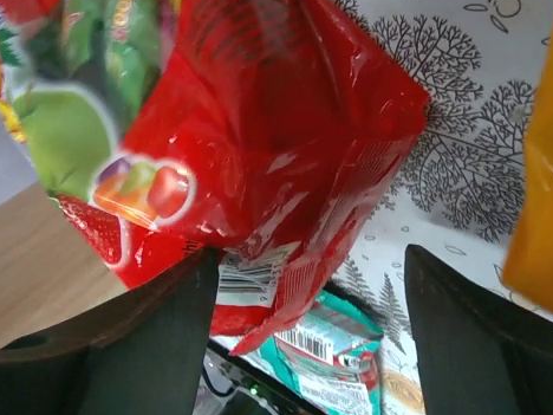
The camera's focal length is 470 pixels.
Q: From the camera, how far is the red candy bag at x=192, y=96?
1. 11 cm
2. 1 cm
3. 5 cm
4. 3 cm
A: 1.
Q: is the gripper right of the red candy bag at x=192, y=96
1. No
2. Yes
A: 2.
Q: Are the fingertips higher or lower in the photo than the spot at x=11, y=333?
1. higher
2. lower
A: 1.
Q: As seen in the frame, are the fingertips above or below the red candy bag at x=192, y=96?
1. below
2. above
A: 1.
